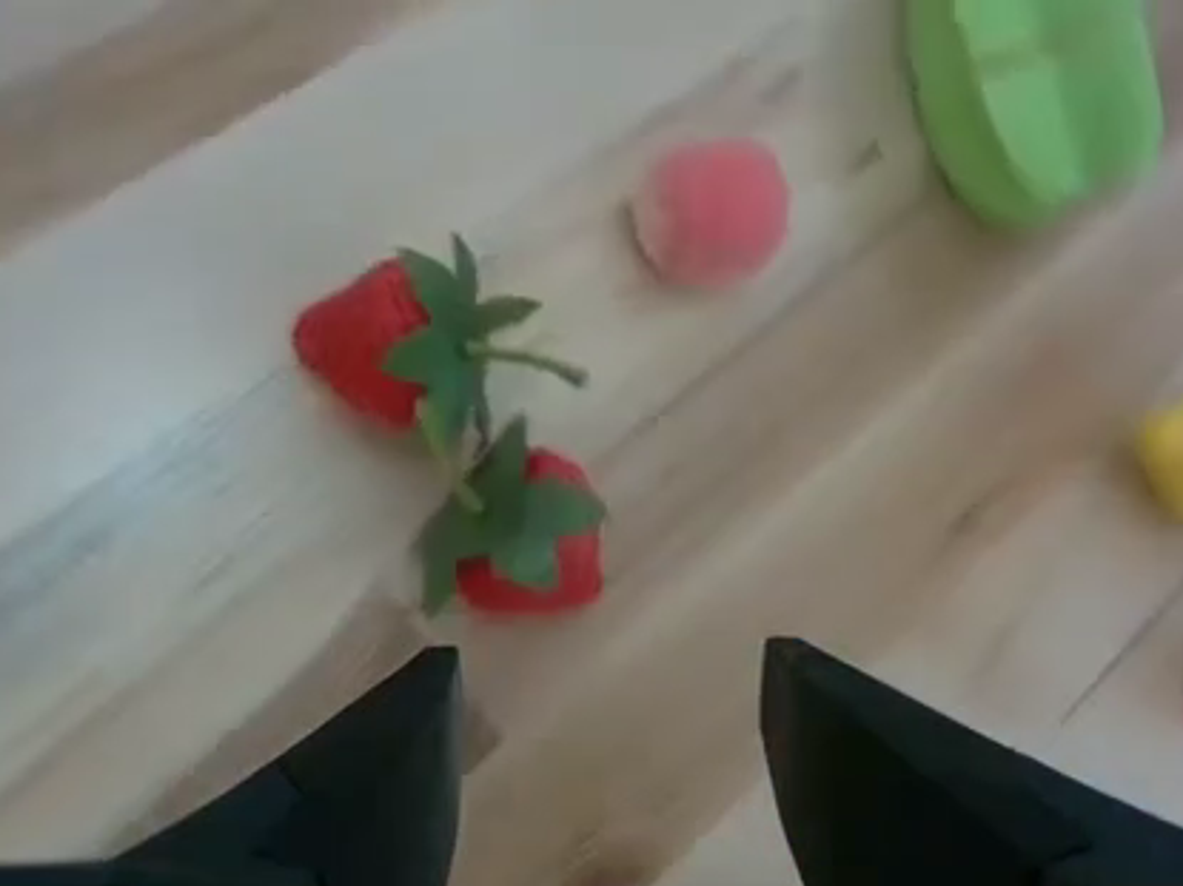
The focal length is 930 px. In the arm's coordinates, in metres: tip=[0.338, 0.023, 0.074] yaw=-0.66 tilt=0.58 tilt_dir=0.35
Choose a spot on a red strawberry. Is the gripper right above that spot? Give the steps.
Red strawberry: pixel (508, 542)
Spot straight below the gripper: (444, 670)
Offset right in the picture: about 0.004 m
Offset up in the picture: about 0.022 m
Picture right, in the arm's axes = (cos(yaw), sin(yaw)) = (cos(-0.66), sin(-0.66)) = (0.790, -0.613)
Picture up, in the arm's axes = (-sin(yaw), cos(yaw)) = (0.613, 0.790)
Move = offset right * picture right + offset up * picture up = 0.004 * (0.790, -0.613) + 0.022 * (0.613, 0.790) = (0.017, 0.015) m
New position = tip + move = (0.338, 0.023) + (0.017, 0.015) = (0.355, 0.038) m
Distance to move = sqrt(0.017^2 + 0.015^2) = 0.023 m
Lined up (within 0.02 m)? 0.023 >= 0.02, so no
